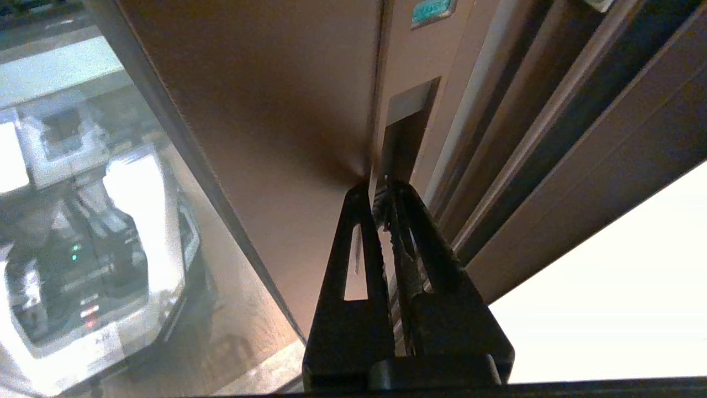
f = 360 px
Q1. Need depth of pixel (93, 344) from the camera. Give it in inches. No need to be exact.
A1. From where the picture was taken, pixel (93, 344) is about 29 in away.

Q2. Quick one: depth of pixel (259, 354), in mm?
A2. The estimated depth of pixel (259, 354) from the camera is 1037 mm.

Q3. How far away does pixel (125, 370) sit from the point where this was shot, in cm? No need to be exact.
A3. The range from the camera to pixel (125, 370) is 82 cm.

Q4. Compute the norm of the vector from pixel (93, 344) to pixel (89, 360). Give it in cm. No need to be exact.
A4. A straight line from pixel (93, 344) to pixel (89, 360) would be 5 cm long.

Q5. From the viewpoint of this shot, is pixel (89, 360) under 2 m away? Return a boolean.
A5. True

